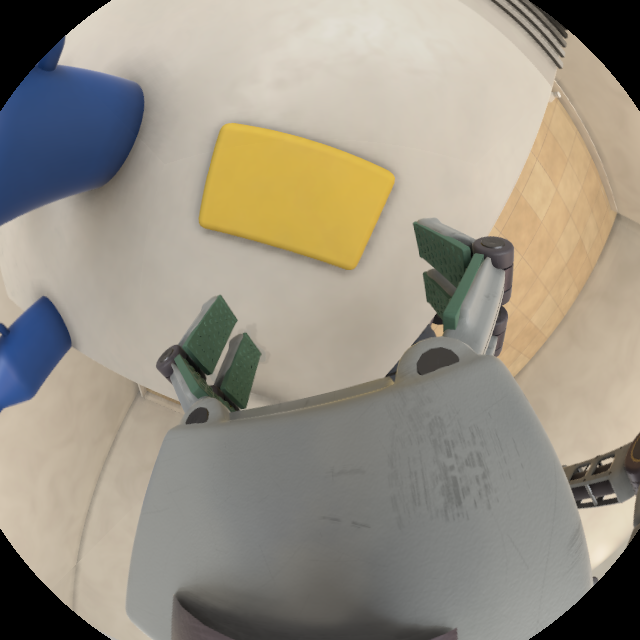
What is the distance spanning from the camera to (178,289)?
0.202 m

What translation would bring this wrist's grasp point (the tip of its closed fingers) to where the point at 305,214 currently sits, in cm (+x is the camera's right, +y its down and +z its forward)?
(-1.4, -6.4, 2.9)

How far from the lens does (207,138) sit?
0.126 m

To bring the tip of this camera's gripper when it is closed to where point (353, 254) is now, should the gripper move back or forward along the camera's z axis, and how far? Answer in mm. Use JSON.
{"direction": "forward", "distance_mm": 47}

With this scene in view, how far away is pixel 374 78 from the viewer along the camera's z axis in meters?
0.101

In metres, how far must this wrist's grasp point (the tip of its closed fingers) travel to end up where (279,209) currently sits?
0.080

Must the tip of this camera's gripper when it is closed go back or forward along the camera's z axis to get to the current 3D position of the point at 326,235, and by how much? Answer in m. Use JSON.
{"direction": "forward", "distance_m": 0.038}

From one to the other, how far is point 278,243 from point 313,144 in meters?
0.081

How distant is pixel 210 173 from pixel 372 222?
0.130 meters

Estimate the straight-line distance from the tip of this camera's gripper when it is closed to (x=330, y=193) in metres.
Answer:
0.080

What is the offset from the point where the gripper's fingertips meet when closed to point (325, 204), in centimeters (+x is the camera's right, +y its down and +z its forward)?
(0.0, -7.0, 2.5)

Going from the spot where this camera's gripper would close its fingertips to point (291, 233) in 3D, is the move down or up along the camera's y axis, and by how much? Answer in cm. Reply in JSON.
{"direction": "up", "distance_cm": 5.2}

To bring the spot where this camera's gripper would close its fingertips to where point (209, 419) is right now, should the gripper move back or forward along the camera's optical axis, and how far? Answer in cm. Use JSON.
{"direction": "back", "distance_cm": 8.1}

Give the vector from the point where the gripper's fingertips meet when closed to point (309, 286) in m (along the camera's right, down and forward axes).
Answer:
(-0.013, -0.017, 0.077)

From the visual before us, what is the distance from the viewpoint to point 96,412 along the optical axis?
1.047 metres

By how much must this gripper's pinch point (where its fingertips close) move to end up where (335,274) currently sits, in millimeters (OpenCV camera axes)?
(10, -26, 71)

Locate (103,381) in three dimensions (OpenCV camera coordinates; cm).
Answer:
(-163.3, 46.4, 114.4)

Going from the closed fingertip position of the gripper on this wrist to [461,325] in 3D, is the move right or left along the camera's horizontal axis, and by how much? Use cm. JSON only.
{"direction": "right", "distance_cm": 3.0}

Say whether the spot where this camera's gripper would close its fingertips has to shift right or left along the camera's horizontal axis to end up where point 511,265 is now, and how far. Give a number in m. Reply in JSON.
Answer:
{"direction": "right", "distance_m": 0.061}
